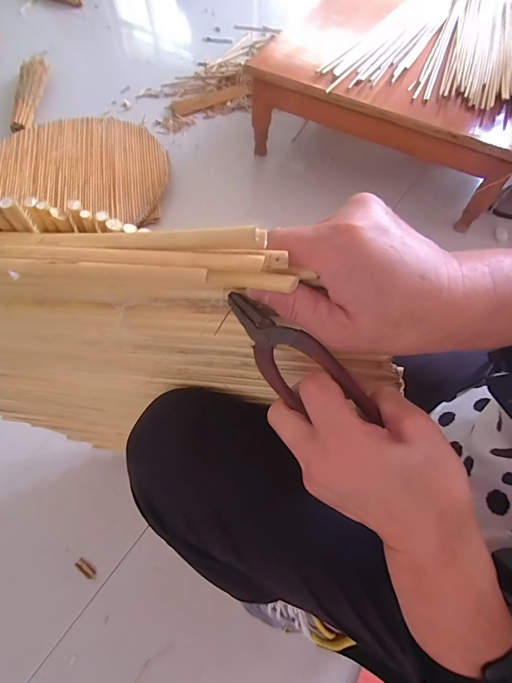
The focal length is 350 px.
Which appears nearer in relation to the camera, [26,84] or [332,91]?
[332,91]

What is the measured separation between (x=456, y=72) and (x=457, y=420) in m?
0.890

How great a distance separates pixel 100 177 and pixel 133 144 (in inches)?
6.25

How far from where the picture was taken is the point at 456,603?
0.177 meters

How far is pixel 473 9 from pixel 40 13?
1559 millimetres

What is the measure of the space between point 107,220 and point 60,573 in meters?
0.641

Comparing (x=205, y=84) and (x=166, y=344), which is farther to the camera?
(x=205, y=84)

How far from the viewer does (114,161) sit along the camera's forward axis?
103.6cm

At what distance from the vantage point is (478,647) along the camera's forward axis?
173 mm

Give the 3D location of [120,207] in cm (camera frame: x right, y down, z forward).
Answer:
(-35.6, -34.9, 93.5)

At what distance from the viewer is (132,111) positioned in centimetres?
119.4

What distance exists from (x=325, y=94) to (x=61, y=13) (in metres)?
1.338

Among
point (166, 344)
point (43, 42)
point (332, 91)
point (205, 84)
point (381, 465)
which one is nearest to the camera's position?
point (381, 465)

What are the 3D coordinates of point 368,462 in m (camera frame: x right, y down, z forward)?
(0.058, 0.062, 0.180)

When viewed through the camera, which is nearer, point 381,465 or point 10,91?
point 381,465

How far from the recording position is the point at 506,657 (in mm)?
171

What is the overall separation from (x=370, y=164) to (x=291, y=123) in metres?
0.263

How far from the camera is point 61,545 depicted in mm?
581

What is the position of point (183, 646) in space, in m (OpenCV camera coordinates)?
(-0.113, 0.477, 0.525)

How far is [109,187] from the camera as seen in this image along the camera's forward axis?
979 millimetres

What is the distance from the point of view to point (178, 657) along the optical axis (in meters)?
0.517

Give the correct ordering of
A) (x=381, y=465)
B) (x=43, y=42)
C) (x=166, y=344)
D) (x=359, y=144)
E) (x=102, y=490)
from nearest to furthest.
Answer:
1. (x=381, y=465)
2. (x=166, y=344)
3. (x=102, y=490)
4. (x=359, y=144)
5. (x=43, y=42)

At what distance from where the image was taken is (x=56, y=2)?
1.495m
